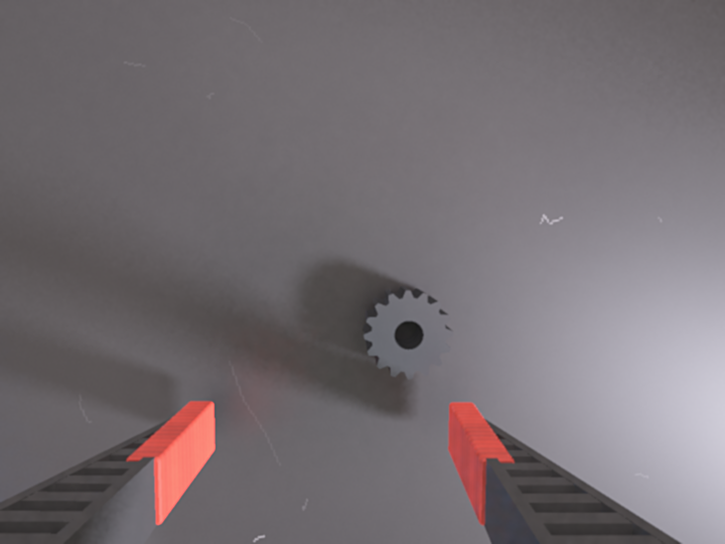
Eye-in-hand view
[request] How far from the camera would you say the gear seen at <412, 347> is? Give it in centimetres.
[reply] 13.3
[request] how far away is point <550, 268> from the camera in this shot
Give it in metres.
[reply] 0.145
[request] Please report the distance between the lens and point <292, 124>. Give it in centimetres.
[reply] 13.9
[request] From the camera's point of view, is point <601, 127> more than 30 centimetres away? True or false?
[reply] false
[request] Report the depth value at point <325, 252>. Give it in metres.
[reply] 0.142
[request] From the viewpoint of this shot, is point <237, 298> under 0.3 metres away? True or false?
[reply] true
